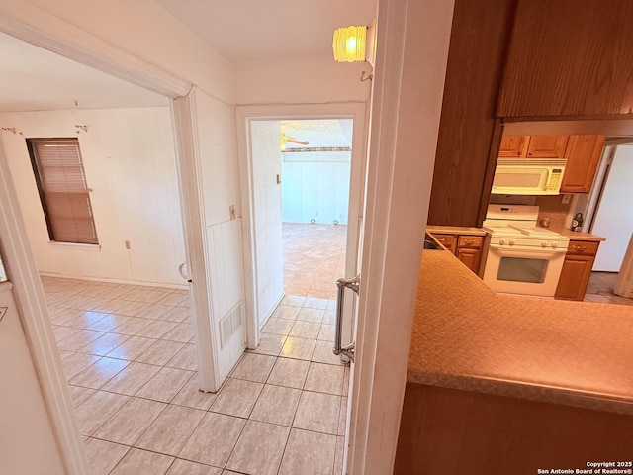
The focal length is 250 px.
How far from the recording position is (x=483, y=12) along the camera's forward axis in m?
1.49

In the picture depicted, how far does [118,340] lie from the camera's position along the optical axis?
7.81 feet

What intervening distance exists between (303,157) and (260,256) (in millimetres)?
6122

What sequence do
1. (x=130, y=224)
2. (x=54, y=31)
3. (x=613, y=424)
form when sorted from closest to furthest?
(x=613, y=424) → (x=54, y=31) → (x=130, y=224)

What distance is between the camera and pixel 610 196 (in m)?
3.68

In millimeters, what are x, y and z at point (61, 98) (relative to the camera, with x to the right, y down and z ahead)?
(-2682, -1464, 2594)

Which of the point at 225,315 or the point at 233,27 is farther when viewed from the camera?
the point at 225,315

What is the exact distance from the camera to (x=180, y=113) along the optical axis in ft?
4.65

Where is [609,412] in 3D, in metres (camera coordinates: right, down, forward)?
(0.64, 0.38, 0.54)

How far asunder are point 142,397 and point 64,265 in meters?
3.15

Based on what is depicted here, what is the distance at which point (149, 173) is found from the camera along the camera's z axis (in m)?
3.12

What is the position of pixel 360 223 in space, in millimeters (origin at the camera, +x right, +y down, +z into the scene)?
(338, -110, 1893)

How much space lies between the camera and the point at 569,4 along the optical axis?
1275 mm

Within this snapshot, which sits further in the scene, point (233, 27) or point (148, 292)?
point (148, 292)

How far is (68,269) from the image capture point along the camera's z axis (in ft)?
11.9

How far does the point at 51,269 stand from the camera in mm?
3664

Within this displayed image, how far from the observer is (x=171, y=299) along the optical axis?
3.16 meters

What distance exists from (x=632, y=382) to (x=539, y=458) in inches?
10.8

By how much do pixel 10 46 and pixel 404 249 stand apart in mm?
2490

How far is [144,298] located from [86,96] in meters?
2.32

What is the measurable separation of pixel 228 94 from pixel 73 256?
3.63 metres

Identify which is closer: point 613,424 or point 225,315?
point 613,424

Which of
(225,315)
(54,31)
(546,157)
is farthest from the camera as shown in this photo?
(546,157)
